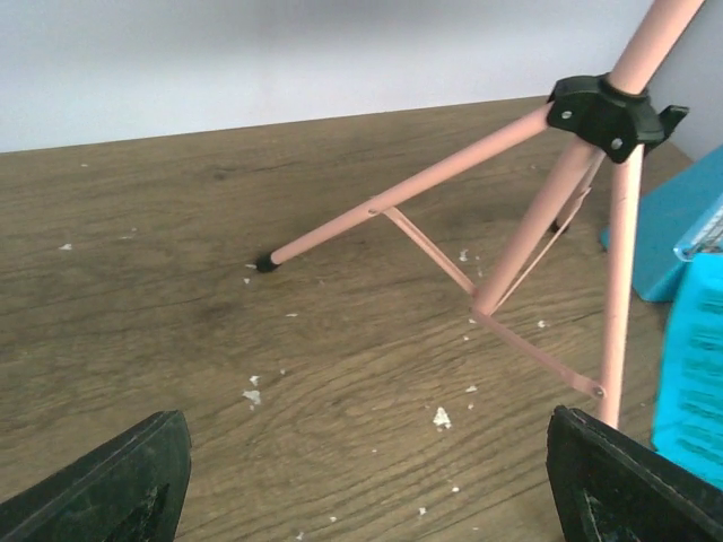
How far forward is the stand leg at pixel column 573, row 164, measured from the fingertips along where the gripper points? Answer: about 20.3 cm
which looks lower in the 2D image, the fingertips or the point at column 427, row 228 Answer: the fingertips
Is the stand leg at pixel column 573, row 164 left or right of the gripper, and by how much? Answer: right by 12.7 cm
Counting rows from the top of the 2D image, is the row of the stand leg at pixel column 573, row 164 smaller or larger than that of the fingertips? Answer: smaller
